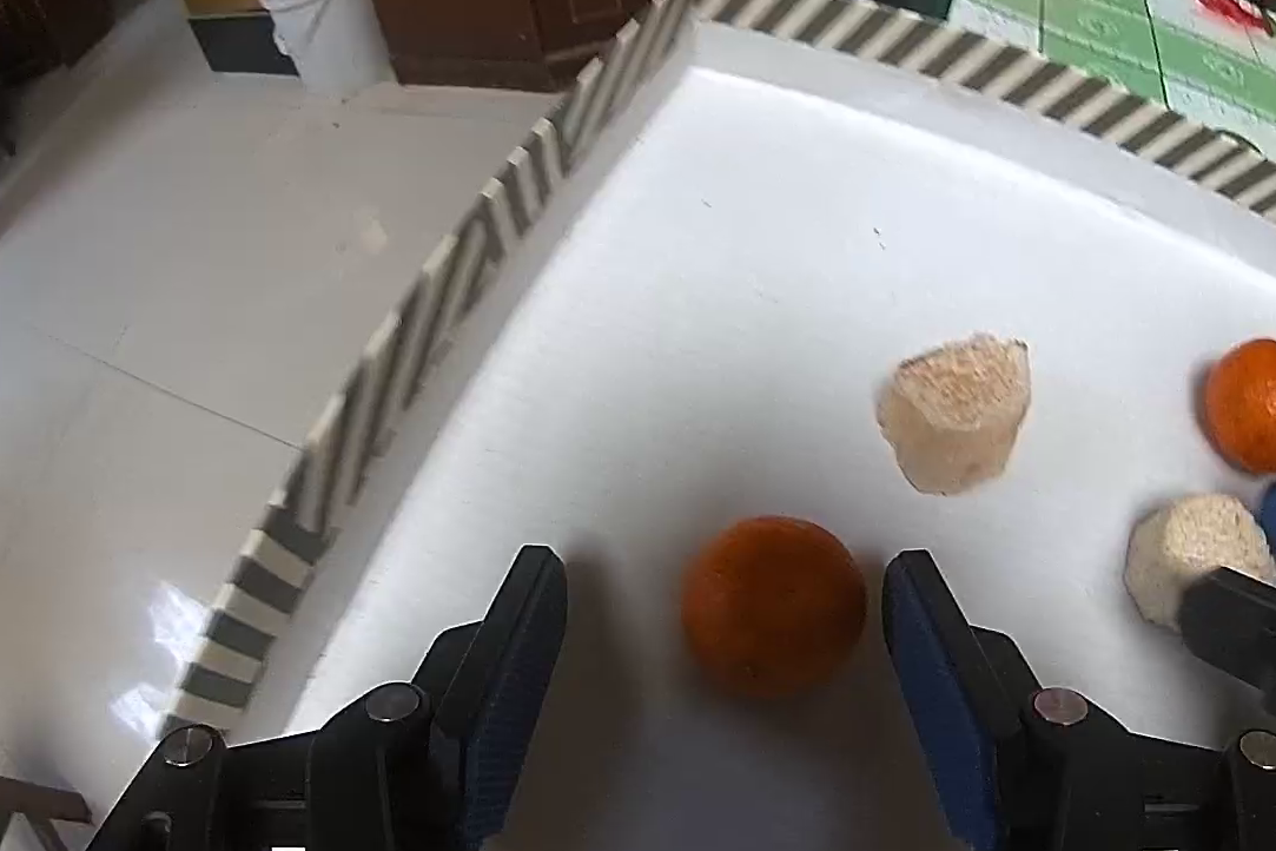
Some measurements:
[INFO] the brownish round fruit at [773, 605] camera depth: 4 in
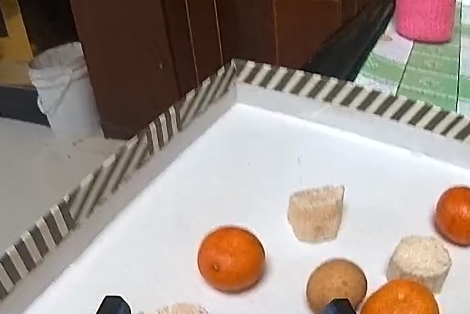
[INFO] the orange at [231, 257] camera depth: 8 in
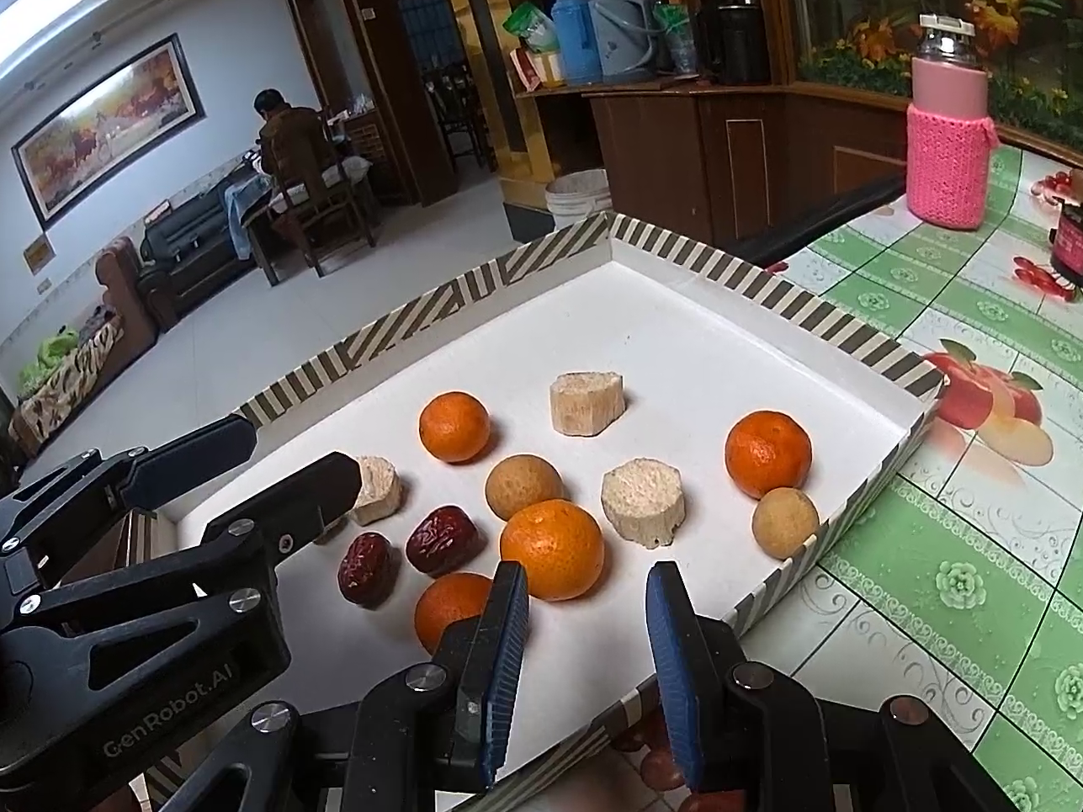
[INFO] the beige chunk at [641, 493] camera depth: 7 in
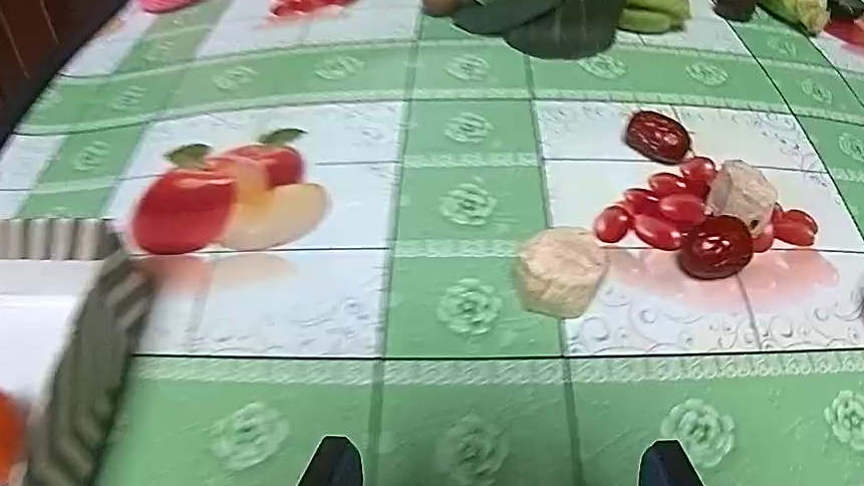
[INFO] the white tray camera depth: 7 in
